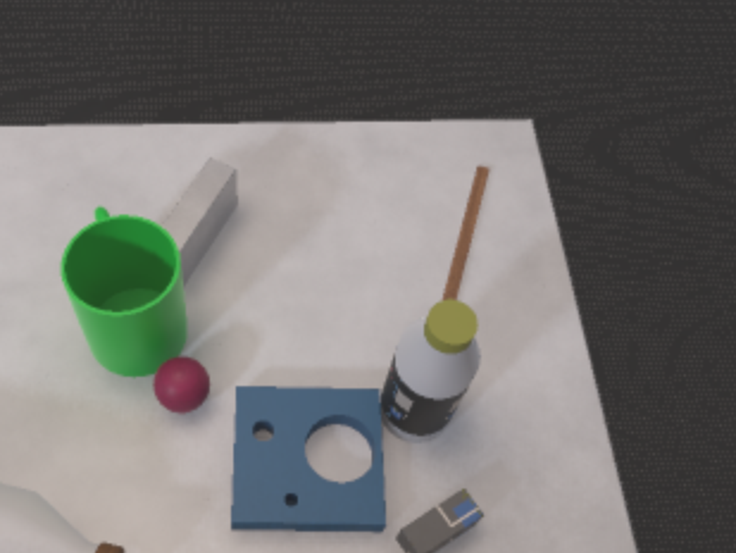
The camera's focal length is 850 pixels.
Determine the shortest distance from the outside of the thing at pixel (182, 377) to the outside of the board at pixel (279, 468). roughly 1.8 cm
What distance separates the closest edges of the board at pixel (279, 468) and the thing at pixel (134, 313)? roughly 5.3 cm
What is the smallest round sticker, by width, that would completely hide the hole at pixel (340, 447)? roughly 4.9 cm
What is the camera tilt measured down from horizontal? roughly 58 degrees
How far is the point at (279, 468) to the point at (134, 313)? roughly 14.3 cm
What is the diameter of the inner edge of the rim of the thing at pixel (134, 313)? roughly 7.2 cm
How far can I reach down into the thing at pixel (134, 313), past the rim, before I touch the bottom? roughly 9.1 cm
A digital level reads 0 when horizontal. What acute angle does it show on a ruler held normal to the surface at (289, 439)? roughly 90 degrees
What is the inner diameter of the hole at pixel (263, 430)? roughly 1.5 cm
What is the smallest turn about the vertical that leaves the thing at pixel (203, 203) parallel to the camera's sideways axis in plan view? roughly 66 degrees
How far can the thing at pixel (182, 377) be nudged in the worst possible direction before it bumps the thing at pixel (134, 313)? roughly 0.6 cm
